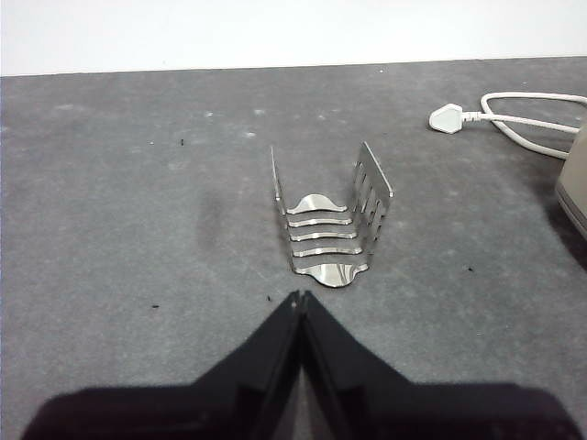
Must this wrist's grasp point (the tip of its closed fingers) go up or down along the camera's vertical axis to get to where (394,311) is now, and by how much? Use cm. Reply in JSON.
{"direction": "down", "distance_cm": 3.1}

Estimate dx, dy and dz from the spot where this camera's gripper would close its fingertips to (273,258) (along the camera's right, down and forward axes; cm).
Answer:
(-2.0, 0.1, 17.3)

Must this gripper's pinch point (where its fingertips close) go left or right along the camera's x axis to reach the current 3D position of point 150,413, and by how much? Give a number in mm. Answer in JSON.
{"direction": "left", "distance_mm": 19}

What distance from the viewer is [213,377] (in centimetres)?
8.2

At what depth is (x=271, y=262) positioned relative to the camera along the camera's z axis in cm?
30.3

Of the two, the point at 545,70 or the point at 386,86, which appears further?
the point at 545,70

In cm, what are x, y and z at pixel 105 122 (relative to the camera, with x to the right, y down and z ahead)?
(-23.5, -11.9, 50.4)

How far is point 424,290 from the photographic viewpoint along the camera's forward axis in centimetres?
28.4

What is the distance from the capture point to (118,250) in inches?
12.22

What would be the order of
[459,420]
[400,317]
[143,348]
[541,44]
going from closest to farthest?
1. [459,420]
2. [143,348]
3. [400,317]
4. [541,44]

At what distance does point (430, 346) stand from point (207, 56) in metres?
0.604

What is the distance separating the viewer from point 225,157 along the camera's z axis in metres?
0.437

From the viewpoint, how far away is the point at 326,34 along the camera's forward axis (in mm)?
698

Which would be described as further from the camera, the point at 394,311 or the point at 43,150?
the point at 43,150

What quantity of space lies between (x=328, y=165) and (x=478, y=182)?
0.146 meters

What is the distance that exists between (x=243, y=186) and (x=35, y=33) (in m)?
0.484

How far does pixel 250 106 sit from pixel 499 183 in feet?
1.056

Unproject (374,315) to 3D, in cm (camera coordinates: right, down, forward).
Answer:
(4.7, 6.0, 26.4)

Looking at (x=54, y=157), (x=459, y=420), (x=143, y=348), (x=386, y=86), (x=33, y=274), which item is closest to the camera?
(x=459, y=420)

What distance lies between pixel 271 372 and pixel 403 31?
2.460ft

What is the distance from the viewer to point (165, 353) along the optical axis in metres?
0.238

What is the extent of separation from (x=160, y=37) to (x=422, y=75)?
42.2cm

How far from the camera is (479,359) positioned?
0.786 feet

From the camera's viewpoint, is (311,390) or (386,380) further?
(311,390)

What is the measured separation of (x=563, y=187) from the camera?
33.8 cm

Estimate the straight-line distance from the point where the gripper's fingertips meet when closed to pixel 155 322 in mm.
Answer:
157

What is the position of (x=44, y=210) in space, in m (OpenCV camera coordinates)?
(-0.215, -0.009, 0.351)
